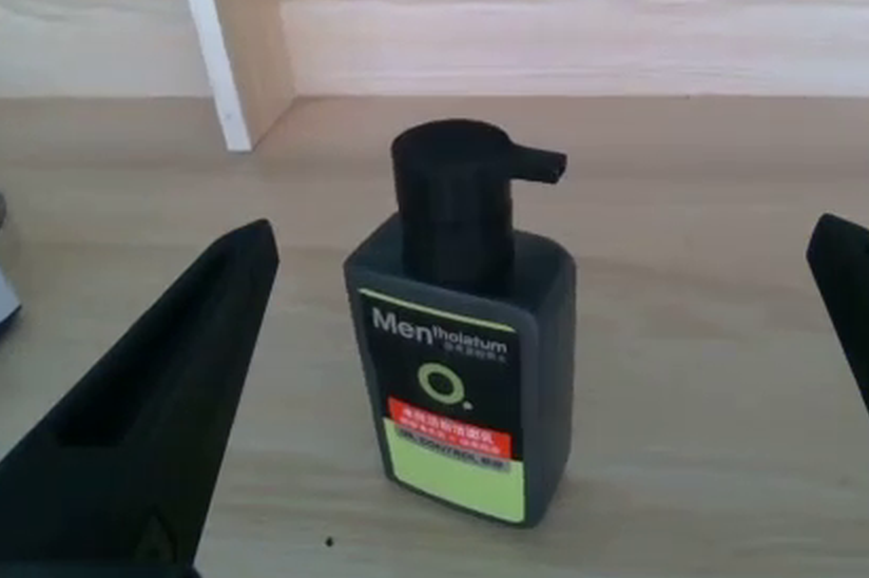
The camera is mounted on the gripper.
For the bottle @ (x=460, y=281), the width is 2.6 in.
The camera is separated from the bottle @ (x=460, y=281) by 7.7 in.
